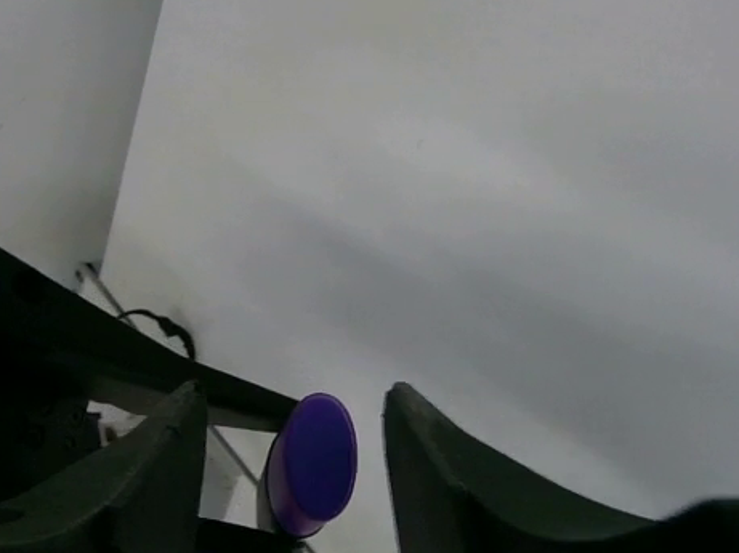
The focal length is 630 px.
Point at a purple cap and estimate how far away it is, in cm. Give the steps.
Position in the image: (313, 457)
Edge pixels: (302, 538), (322, 395)
Size in the image = √((322 − 302)² + (538 − 395)²) = 144 px
True size ≈ 3.5 cm
Distance from the camera = focal length × true size / size in the image = 630 × 3.5 / 144 = 15.3 cm
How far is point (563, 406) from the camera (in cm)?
34.7
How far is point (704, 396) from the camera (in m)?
0.295
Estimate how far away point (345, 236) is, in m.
0.478
